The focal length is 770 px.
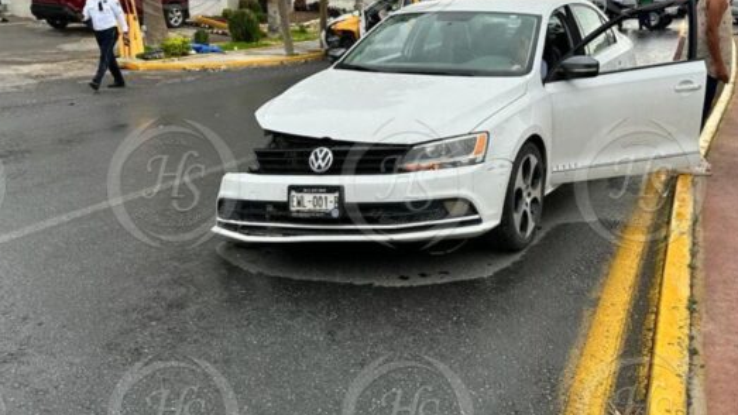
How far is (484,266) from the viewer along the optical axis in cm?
471

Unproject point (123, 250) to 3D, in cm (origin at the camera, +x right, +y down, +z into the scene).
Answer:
(-160, 28, 515)

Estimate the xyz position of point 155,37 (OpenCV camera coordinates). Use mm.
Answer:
(-4863, -3894, 17808)

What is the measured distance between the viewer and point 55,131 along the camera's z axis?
9231mm

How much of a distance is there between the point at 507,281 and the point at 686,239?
131 centimetres

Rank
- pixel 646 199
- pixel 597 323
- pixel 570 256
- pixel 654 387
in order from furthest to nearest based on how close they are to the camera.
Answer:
pixel 646 199 > pixel 570 256 > pixel 597 323 > pixel 654 387

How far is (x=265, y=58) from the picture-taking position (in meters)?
17.3

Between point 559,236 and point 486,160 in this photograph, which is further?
point 559,236

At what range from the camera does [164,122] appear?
388 inches

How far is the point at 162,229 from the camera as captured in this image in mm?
5565

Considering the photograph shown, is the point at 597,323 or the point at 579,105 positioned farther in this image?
the point at 579,105

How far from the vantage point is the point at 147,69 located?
15.8m

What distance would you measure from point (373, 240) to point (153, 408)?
1.52m

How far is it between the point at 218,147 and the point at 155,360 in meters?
4.84

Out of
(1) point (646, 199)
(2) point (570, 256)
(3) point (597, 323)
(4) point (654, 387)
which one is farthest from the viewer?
(1) point (646, 199)

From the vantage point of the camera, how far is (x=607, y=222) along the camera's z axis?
5.61 m

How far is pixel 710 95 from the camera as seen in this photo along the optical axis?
7112mm

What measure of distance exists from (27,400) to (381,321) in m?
1.66

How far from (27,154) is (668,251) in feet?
20.8

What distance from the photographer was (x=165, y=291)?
4.48 metres

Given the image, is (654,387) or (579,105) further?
(579,105)

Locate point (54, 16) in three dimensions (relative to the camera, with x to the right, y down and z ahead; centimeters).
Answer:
(-871, -531, 2171)

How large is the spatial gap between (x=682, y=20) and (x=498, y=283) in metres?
25.1
